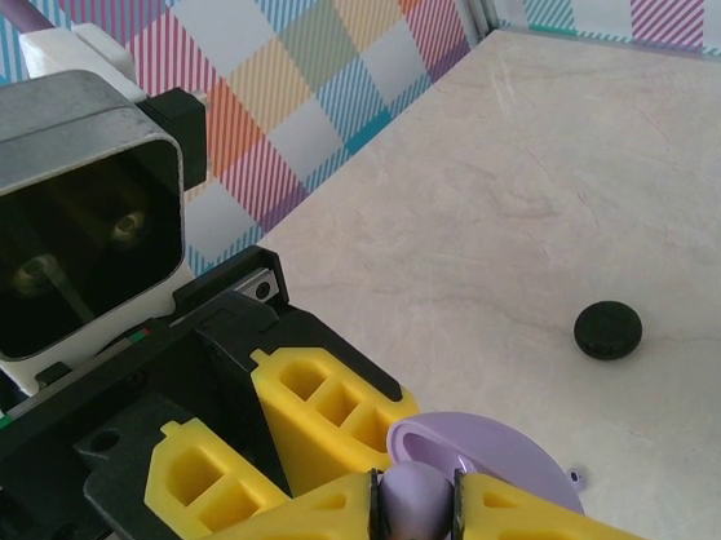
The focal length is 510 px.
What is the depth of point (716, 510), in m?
0.307
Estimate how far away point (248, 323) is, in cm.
13.7
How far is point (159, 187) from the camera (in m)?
0.097
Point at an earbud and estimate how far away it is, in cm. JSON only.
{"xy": [415, 491], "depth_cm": 8.0}
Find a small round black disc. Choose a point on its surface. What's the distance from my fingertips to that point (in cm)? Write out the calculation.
Where the fingertips would meet: at (415, 503), depth ≈ 9.3 cm
Small round black disc: at (607, 328), depth ≈ 38.3 cm
Forward = object depth − fingertip depth = 38.3 − 9.3 = 29.0 cm
Right of the fingertips ≈ 15.0 cm
Down from the fingertips ≈ -2.2 cm
Total distance = √(forward² + right² + down²) = √(29.0² + 15.0² + (-2.2)²) = 32.7 cm
